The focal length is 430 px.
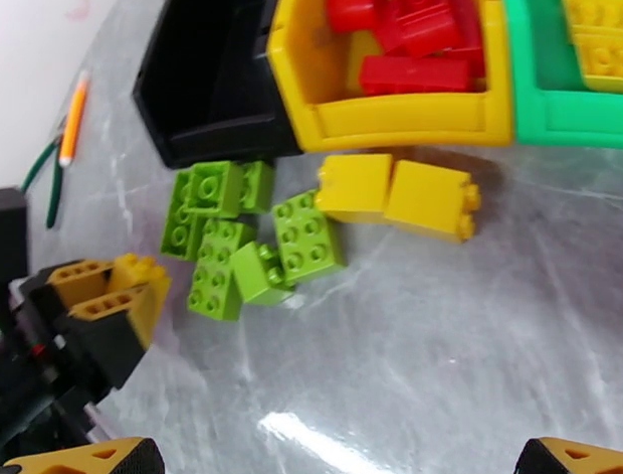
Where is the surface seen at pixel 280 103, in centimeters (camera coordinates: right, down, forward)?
(-1.8, -7.5, 23.1)

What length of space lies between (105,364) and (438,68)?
0.841ft

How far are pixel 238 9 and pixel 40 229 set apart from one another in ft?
1.17

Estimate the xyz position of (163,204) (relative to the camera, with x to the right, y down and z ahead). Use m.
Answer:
(-0.124, -0.028, 0.340)

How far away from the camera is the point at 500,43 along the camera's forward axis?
163mm

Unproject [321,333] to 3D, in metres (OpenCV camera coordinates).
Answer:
(0.006, 0.058, 0.254)

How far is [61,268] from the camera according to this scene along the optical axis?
0.852 feet

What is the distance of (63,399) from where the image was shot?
0.652 feet

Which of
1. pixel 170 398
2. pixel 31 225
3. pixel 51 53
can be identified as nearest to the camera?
pixel 170 398

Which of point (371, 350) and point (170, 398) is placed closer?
point (371, 350)

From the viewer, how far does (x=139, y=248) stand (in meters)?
0.35

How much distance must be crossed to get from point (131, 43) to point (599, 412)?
0.56 metres

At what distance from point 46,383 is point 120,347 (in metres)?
0.06

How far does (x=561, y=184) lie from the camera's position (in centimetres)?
20.3

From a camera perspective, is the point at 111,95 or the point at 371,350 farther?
the point at 111,95

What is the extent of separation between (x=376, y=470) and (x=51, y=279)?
24.3 cm

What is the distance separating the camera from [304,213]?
0.25 m

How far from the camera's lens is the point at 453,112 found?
0.20 m

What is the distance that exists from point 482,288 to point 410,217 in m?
0.06

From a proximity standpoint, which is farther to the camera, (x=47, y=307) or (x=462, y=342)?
(x=47, y=307)

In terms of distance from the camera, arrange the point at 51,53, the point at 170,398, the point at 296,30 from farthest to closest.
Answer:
the point at 51,53, the point at 170,398, the point at 296,30

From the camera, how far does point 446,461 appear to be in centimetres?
20.3

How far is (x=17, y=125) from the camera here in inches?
19.92
